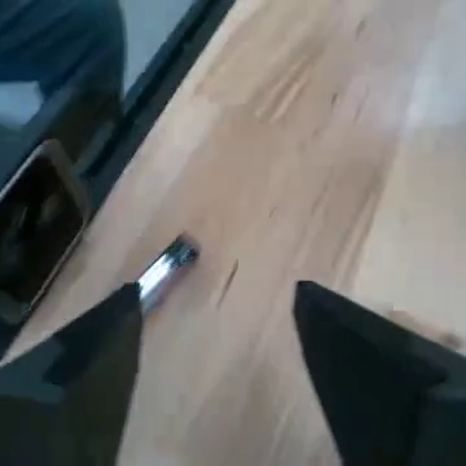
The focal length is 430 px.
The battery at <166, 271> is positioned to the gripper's left.
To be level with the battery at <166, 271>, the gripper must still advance 1.3 inches.
